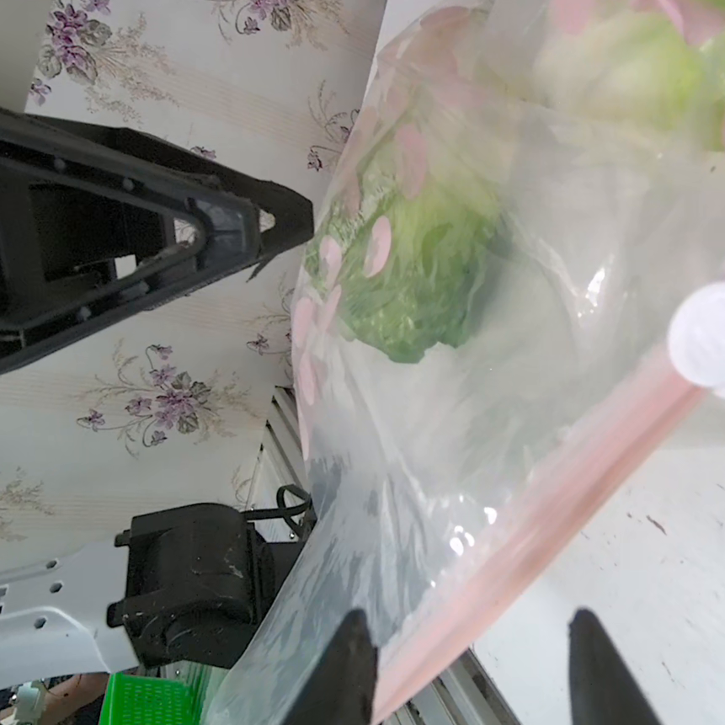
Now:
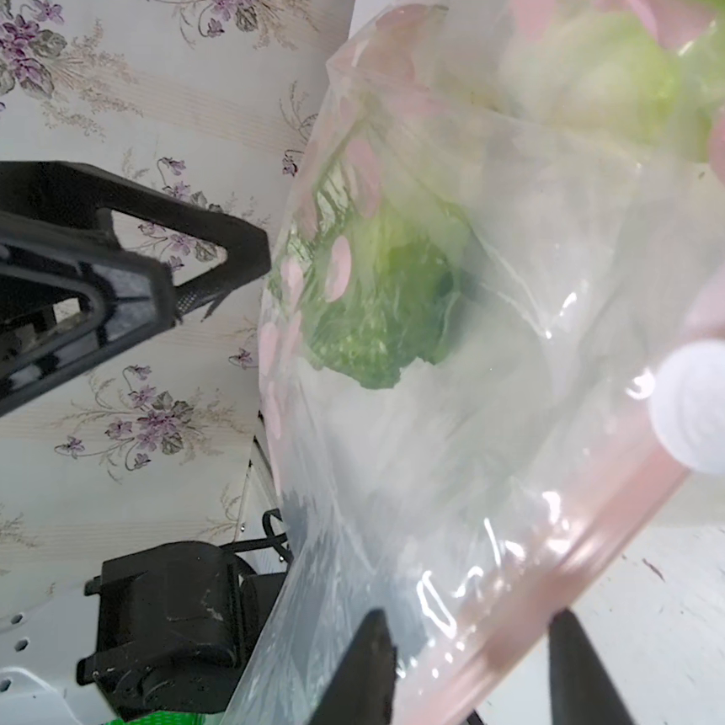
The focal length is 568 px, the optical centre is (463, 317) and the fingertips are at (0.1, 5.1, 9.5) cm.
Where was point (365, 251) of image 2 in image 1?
[405, 228]
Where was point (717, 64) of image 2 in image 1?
out of view
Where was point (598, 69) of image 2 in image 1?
[626, 65]
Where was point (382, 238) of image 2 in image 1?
[423, 216]
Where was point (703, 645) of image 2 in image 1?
[700, 590]
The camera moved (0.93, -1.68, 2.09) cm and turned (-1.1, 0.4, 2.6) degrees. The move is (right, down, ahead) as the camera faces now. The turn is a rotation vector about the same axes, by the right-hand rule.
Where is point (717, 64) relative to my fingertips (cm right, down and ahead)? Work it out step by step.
In image 1: out of view, so can't triangulate
Estimated depth ≈ 10.4 cm
Right of the camera ≈ 4.7 cm
Down from the camera ≈ -4.3 cm
Offset = (right, down, depth) - fingertips = (4.7, -4.3, 10.4) - (0.1, 5.1, 9.5) = (4.6, -9.4, 0.9) cm
Is that point where the fingertips would close? no
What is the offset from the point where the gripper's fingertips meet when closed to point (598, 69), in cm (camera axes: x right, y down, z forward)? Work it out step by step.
In image 1: (626, 65)
Lens distortion: small, but non-square pixels can throw off triangulation
Estimated depth ≈ 12.6 cm
Right of the camera ≈ 3.0 cm
Down from the camera ≈ -5.1 cm
Offset = (right, down, depth) - fingertips = (3.0, -5.1, 12.6) - (0.1, 5.1, 9.5) = (2.9, -10.2, 3.1) cm
Is that point where the fingertips would close? no
